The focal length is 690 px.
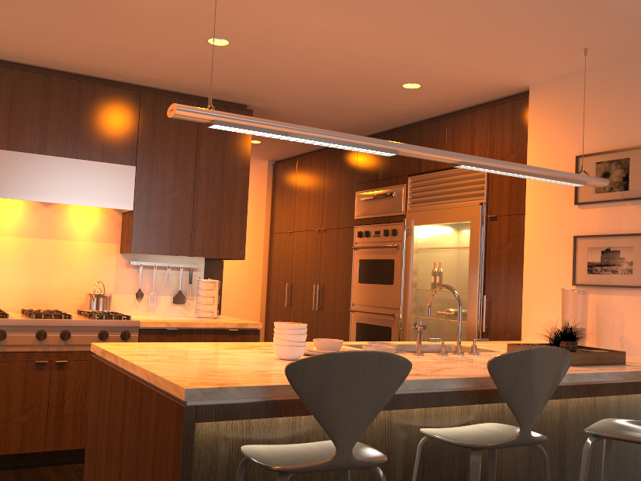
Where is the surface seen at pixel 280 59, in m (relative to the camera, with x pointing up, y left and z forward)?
(1.12, 0.25, 4.25)

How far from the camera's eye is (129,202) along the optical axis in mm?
4893

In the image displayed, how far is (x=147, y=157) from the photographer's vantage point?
4.97m

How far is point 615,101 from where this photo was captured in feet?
13.0

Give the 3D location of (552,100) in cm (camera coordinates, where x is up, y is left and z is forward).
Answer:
(89, -147, 438)

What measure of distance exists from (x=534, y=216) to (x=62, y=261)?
3.29 m

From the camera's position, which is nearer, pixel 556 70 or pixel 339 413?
pixel 339 413

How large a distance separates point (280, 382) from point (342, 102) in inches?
134

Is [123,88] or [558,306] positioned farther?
[123,88]

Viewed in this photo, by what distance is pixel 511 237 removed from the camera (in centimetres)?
466

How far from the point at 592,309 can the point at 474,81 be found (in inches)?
64.3

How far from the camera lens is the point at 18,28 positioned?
3914 mm

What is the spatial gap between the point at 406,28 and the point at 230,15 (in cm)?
92

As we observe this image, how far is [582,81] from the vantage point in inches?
165

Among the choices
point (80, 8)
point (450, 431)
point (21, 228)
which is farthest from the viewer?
point (21, 228)

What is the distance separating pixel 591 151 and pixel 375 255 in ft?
7.63

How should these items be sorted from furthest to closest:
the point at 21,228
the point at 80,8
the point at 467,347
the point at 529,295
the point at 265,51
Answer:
the point at 21,228, the point at 529,295, the point at 265,51, the point at 467,347, the point at 80,8

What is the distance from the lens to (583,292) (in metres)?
3.84

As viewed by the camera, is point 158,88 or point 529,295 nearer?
point 529,295

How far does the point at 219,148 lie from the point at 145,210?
0.75m

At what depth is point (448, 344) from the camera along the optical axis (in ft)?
13.0

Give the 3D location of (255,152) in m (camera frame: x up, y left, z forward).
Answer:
(0.95, 0.70, 7.46)

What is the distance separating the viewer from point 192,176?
514cm
